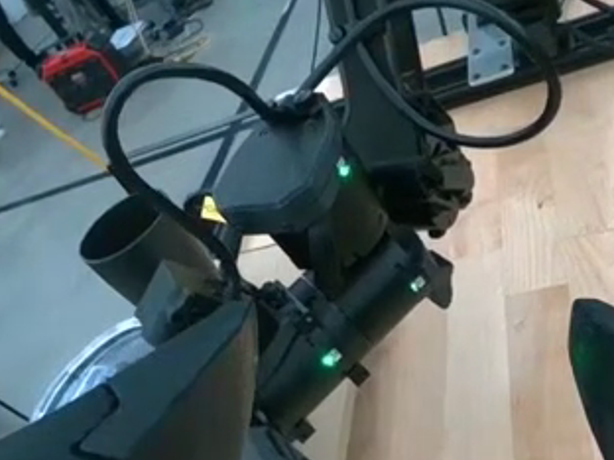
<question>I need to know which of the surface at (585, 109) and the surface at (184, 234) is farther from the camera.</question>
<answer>surface at (585, 109)</answer>
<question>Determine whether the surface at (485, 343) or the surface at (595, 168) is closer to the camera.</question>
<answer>surface at (485, 343)</answer>
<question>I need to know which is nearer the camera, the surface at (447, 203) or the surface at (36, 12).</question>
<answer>surface at (447, 203)</answer>
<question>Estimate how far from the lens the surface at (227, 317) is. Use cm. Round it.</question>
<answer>10</answer>
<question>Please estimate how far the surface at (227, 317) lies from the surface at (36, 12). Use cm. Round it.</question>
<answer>475</answer>
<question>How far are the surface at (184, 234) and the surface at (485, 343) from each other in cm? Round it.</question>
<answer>24</answer>
